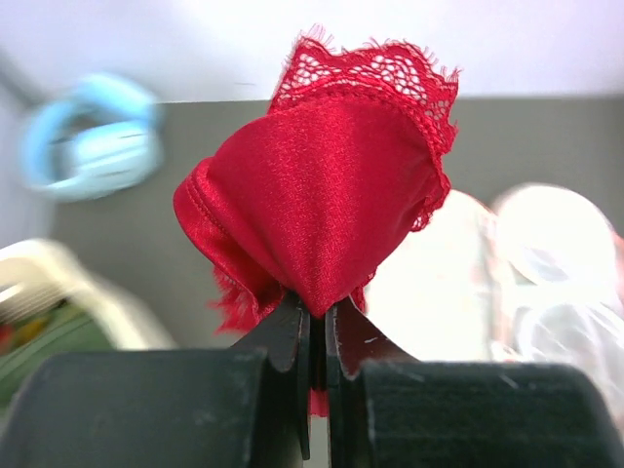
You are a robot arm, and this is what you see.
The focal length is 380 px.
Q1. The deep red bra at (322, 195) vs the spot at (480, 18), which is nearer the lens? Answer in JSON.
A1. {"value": "deep red bra at (322, 195)"}

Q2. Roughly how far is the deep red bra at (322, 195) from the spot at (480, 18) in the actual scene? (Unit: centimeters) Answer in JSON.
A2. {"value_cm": 51.8}

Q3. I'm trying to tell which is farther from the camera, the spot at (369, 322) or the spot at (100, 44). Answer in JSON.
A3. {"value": "spot at (100, 44)"}

